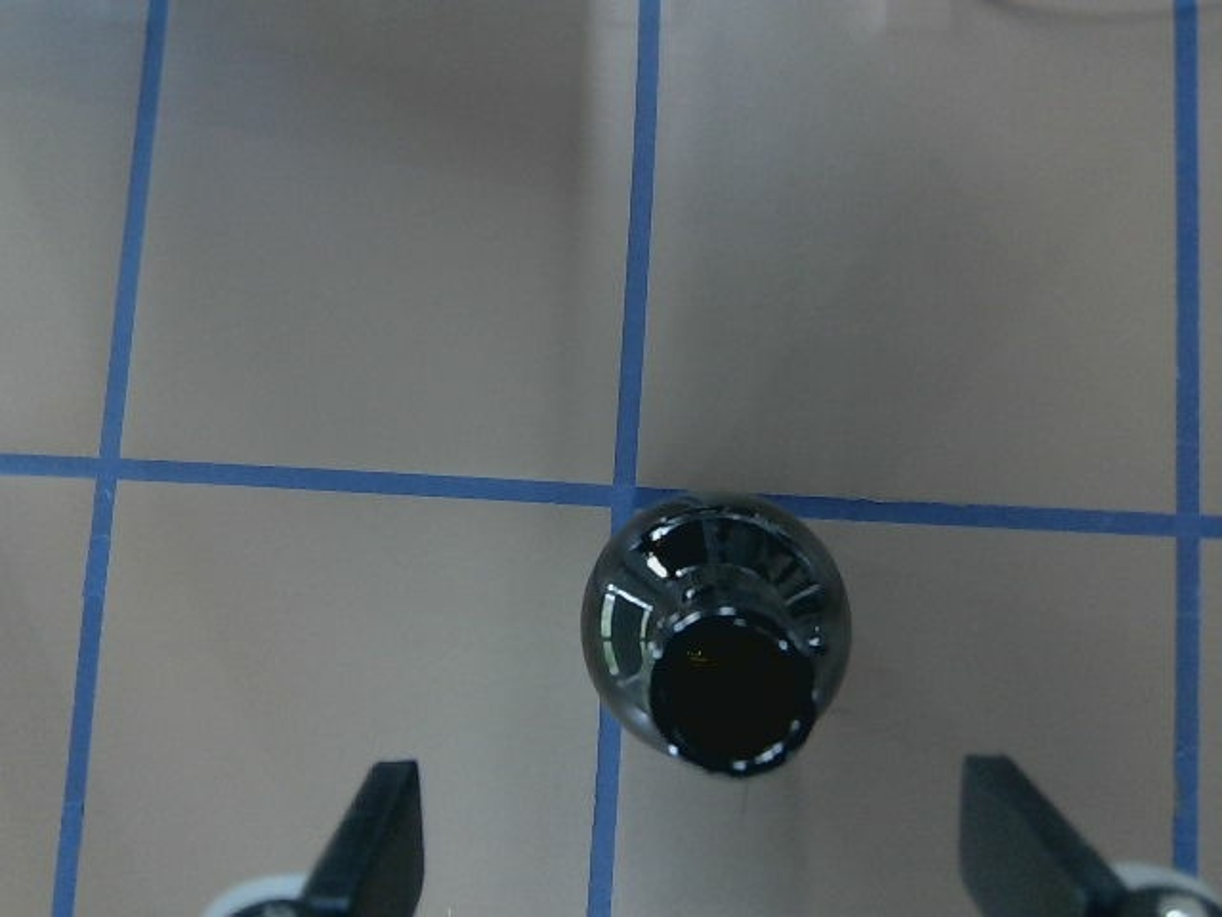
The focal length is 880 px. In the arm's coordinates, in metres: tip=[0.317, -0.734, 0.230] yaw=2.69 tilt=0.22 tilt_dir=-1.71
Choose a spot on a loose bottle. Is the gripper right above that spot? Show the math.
Loose bottle: pixel (728, 639)
Where the gripper would land: (682, 647)
Gap right in the picture ≈ 0.007 m
Gap up in the picture ≈ 0.028 m
Picture right, in the arm's axes = (cos(yaw), sin(yaw)) = (cos(2.69), sin(2.69)) = (-0.900, 0.436)
Picture up, in the arm's axes = (-sin(yaw), cos(yaw)) = (-0.436, -0.900)
Move = gap right · picture right + gap up · picture up = 0.007 · (-0.900, 0.436) + 0.028 · (-0.436, -0.900) = (-0.019, -0.022) m
Goal = tip + move = (0.317, -0.734) + (-0.019, -0.022) = (0.298, -0.756) m
Distance to move = √((-0.019)² + (-0.022)²) = 0.029 m
Lined up (within 0.02 m)? 0.029 ≥ 0.02, so no
